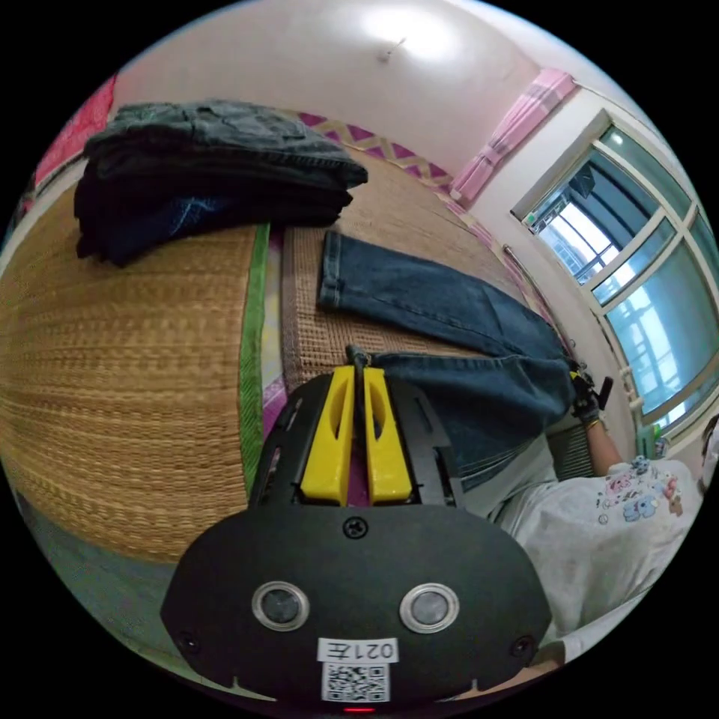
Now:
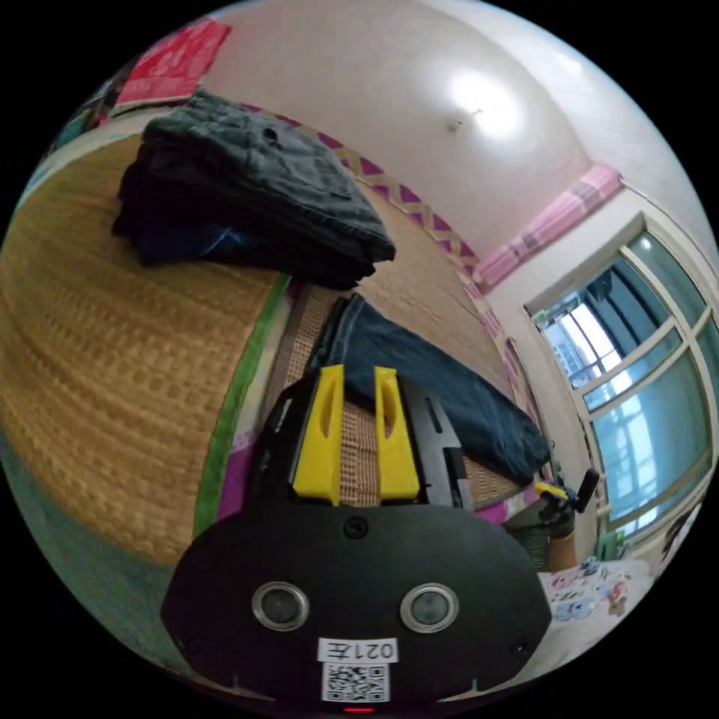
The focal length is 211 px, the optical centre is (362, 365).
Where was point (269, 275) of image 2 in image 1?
[247, 229]
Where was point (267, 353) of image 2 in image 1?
[269, 298]
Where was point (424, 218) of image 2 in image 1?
[383, 150]
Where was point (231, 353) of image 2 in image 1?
[233, 305]
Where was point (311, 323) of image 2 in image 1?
[306, 258]
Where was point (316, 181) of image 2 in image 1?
[264, 131]
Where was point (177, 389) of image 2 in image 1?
[186, 358]
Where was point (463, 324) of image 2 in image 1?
[455, 237]
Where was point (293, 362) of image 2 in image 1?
[299, 298]
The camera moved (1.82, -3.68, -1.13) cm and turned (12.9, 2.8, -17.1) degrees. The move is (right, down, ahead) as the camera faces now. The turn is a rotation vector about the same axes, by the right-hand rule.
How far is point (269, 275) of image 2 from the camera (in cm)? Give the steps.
Match in image 1: (247, 229)
Lens distortion: too large to triangulate
Depth by eye: about 26.0 cm
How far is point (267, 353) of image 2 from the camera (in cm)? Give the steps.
Match in image 1: (269, 298)
Lens distortion: too large to triangulate
Depth by eye: about 22.3 cm
